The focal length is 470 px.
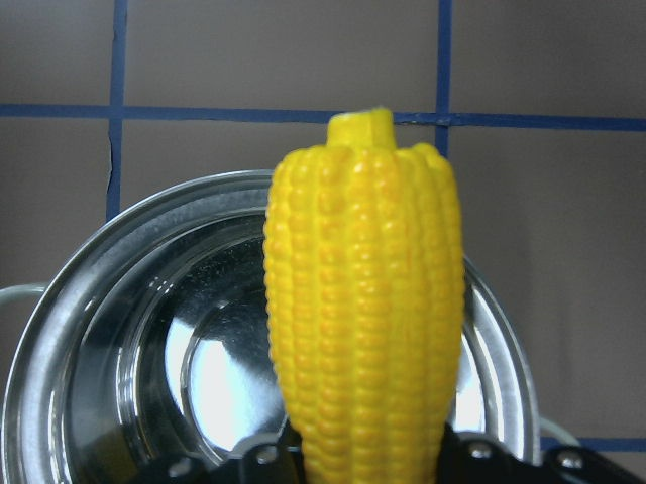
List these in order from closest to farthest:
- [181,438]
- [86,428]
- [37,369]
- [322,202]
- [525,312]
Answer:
[322,202]
[37,369]
[86,428]
[181,438]
[525,312]

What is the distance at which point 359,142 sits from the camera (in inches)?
4.90

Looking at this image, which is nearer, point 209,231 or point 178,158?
point 209,231

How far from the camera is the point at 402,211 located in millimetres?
114

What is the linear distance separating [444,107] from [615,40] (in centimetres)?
13.9

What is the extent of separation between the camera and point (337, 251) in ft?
0.377

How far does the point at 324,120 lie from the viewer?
1.144 ft

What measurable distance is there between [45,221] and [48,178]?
32mm

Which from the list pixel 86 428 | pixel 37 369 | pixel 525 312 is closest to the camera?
pixel 37 369

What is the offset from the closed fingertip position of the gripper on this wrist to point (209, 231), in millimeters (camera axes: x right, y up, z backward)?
(-72, 64, -85)

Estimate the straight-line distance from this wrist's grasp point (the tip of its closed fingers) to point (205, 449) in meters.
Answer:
0.184

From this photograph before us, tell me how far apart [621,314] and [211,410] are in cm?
30.2

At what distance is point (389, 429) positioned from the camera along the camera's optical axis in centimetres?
11.5

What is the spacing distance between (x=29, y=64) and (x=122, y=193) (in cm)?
12.1

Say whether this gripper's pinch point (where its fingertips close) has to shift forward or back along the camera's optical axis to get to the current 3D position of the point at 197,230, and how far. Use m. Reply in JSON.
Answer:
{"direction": "forward", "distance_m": 0.076}

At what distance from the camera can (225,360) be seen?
0.308 meters

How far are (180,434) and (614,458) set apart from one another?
0.311m

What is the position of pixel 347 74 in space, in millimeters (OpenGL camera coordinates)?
(17, 127, -349)

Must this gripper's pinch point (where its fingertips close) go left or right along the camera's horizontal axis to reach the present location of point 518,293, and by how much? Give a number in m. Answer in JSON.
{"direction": "right", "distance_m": 0.131}

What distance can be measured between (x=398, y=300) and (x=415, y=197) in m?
0.026

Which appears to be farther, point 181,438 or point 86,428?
point 181,438

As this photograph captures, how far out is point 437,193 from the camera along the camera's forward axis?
0.120 metres

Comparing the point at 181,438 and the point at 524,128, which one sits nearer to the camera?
the point at 181,438

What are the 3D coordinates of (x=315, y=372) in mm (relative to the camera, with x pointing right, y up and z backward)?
(-2, -32, -118)

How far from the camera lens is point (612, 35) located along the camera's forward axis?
350 millimetres

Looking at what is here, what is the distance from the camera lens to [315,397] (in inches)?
4.65

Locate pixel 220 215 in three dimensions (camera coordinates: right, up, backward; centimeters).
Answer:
(-5.0, 1.4, -22.5)
